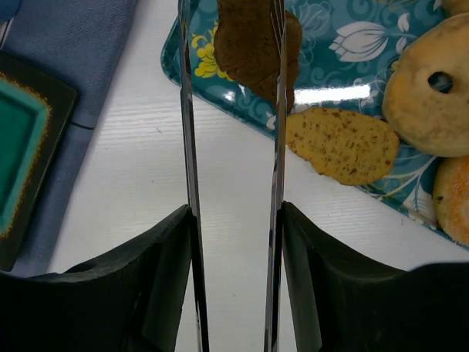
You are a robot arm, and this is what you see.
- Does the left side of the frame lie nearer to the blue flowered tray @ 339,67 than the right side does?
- No.
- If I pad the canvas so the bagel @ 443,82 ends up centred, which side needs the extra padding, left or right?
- Right.
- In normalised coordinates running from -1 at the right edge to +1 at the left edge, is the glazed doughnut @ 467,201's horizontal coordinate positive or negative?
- Negative.
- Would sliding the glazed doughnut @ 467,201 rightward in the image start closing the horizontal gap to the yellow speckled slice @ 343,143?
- No.
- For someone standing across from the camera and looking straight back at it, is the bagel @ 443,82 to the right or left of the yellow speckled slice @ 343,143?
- Left.
